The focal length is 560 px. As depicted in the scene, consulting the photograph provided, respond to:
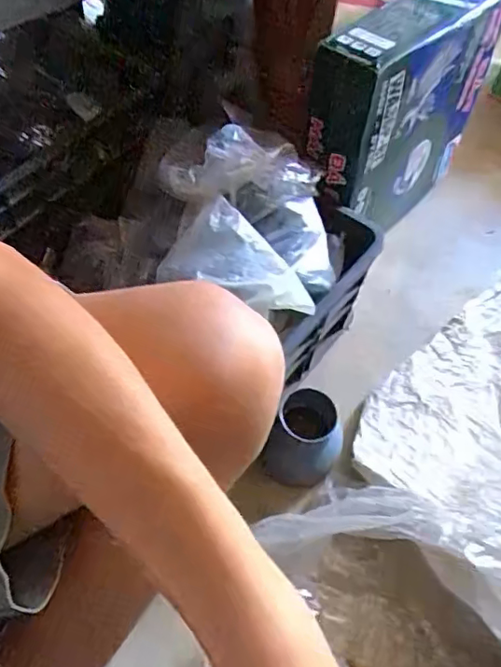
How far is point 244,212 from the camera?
618 millimetres

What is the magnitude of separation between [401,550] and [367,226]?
0.385m

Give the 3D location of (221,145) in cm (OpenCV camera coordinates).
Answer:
(-3.1, -20.0, 58.2)

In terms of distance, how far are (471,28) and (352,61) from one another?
0.247 meters

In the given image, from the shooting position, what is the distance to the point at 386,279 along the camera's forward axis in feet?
3.005

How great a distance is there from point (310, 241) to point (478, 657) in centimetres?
46.9

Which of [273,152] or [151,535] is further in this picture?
[273,152]

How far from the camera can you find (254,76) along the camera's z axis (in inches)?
26.68

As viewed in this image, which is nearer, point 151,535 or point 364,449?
point 151,535

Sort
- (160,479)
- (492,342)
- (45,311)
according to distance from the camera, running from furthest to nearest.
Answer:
(492,342)
(45,311)
(160,479)

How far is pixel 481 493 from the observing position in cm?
62.3

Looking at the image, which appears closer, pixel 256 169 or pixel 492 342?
pixel 256 169

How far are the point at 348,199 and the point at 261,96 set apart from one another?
0.579 ft

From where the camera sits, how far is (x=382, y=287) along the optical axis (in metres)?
0.906

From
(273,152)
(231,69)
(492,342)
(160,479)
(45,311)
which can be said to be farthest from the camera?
(492,342)

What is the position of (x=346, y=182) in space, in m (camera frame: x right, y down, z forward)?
(0.127, -0.200, 0.727)

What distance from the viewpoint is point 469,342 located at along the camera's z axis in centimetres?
81.9

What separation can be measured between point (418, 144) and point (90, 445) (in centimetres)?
72.1

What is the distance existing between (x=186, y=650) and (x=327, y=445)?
25.2 cm

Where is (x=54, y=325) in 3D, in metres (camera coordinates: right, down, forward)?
(-0.101, -0.005, 0.293)

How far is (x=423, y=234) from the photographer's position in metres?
0.993

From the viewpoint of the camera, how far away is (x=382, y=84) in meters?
0.610

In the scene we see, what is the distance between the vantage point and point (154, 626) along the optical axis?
1.981 ft
